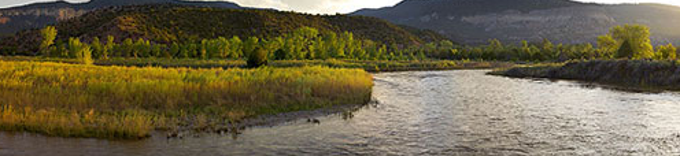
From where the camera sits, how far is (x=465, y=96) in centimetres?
3550

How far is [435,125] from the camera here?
20.8m

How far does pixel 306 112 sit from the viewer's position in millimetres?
22403

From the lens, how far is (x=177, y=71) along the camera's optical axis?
33.9m

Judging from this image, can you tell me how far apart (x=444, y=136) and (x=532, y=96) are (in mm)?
20617

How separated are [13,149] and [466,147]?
38.6 ft

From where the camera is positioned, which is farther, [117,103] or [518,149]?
[117,103]

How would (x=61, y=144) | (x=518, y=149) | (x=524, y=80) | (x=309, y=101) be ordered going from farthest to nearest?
1. (x=524, y=80)
2. (x=309, y=101)
3. (x=518, y=149)
4. (x=61, y=144)

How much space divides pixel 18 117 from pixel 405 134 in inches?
473

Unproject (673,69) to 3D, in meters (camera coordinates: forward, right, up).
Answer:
(53.15, 28.21, 0.90)

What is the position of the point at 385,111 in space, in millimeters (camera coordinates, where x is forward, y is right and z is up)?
(24885, 1848, -1451)

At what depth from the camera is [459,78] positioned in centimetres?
5887

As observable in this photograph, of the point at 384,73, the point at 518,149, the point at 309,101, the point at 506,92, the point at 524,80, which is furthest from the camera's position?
the point at 384,73

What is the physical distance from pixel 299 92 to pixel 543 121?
1035cm

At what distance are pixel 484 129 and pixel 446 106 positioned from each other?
8524mm

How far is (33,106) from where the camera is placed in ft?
60.8

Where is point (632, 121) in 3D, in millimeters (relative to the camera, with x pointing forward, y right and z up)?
(23957, 11209, -1642)

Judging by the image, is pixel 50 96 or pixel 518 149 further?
pixel 50 96

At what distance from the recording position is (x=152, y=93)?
855 inches

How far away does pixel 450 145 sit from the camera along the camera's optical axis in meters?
16.1

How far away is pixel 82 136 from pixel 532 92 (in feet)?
109

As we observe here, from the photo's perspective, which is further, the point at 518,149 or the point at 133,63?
the point at 133,63

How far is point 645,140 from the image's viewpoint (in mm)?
18391
